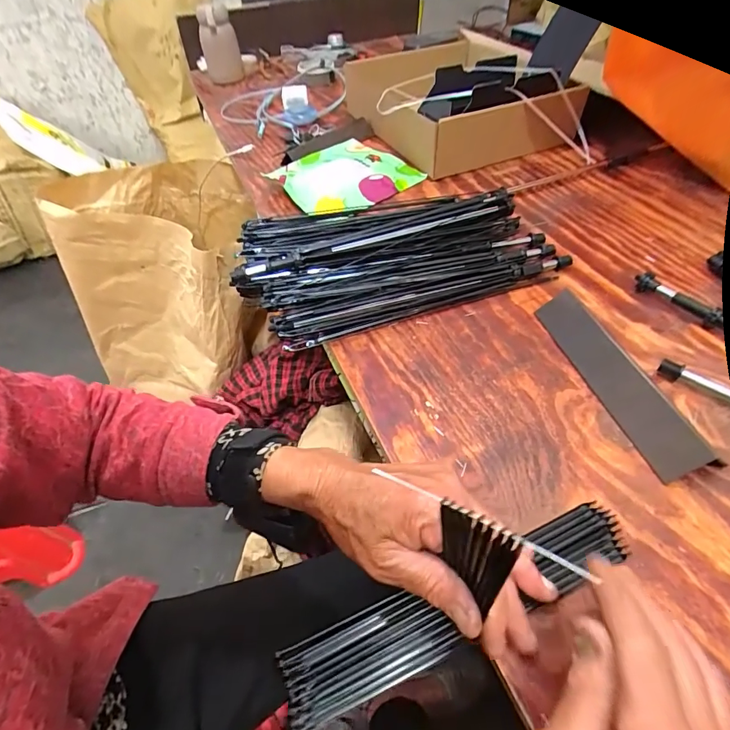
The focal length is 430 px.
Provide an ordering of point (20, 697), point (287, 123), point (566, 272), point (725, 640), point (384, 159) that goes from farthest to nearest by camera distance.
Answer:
point (287, 123) → point (384, 159) → point (566, 272) → point (725, 640) → point (20, 697)

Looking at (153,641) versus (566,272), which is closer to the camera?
(153,641)

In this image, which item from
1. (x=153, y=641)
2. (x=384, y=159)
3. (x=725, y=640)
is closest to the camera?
(x=725, y=640)

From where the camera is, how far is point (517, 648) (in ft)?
0.805

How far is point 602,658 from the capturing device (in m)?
0.188

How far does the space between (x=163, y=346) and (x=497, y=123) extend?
74.3cm

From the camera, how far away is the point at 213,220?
0.957 meters

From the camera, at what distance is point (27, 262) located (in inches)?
86.92

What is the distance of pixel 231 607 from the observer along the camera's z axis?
1.522 ft

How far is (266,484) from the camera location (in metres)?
0.294

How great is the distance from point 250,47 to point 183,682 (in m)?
1.509

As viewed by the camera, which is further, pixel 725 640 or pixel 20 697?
pixel 725 640

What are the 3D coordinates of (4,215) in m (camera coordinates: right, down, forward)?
(-1.724, -0.714, 2.050)

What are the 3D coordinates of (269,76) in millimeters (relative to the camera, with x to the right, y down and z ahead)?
(-254, -769, 1143)

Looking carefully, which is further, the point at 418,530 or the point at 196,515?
the point at 196,515

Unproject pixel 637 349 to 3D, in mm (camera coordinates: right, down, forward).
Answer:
(258, -15, 406)

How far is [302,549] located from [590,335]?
31.3 centimetres

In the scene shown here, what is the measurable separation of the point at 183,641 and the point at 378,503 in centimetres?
31.8

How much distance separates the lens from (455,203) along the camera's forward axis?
20.49 inches

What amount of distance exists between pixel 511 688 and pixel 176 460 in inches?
10.04

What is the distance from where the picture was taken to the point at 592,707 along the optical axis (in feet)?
0.585

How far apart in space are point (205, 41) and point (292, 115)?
0.502 meters

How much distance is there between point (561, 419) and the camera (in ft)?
1.178
